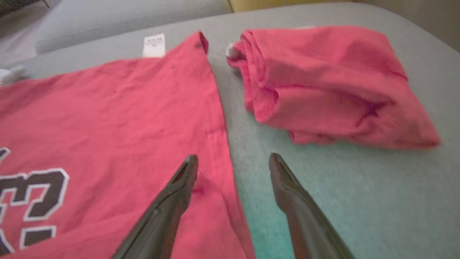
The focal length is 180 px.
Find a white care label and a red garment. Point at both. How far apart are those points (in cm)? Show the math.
White care label: pixel (153, 41), depth ≈ 25.8 cm
Red garment: pixel (107, 122), depth ≈ 16.9 cm
Offset across the image ≈ 13.1 cm
Depth offset = 25.8 − 16.9 = 8.9 cm
Distance = √(offset across the image² + depth offset²) = √(13.1² + 8.9²) = 15.8 cm
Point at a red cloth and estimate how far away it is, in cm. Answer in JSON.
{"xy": [328, 92], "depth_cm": 12.3}
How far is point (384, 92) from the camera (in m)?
0.110
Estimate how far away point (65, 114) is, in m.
0.179
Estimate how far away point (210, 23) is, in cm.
29.0
